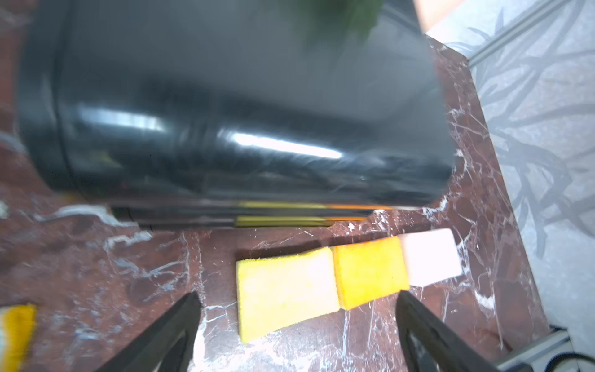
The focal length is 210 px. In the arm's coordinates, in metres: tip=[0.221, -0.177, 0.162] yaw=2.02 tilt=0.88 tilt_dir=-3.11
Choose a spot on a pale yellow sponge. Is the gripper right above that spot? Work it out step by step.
Pale yellow sponge: at (286, 285)
Going straight down, the gripper lands at: (238, 278)
Gap right in the picture ≈ 0.052 m
Gap up in the picture ≈ -0.010 m
Picture right, in the arm's axes = (cos(yaw), sin(yaw)) = (cos(2.02), sin(2.02)) = (-0.434, 0.901)
Picture up, in the arm's axes = (-sin(yaw), cos(yaw)) = (-0.901, -0.434)
Move = gap right × picture right + gap up × picture up = 0.052 × (-0.434, 0.901) + (-0.010) × (-0.901, -0.434) = (-0.014, 0.051) m
New position = tip + move = (0.221, -0.177) + (-0.014, 0.051) = (0.207, -0.126) m
Length of the move = √((-0.014)² + 0.051²) = 0.053 m
Lined up (within 0.02 m)? 0.053 ≥ 0.02, so no
